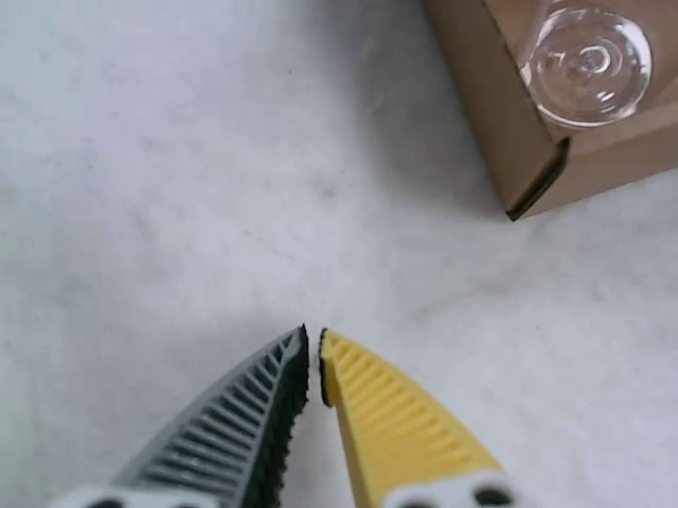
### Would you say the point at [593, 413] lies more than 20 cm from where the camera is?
no

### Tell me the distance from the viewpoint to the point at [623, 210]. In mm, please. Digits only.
163

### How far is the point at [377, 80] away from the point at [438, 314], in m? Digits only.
0.090

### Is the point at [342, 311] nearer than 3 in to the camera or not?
no

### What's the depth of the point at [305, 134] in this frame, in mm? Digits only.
177

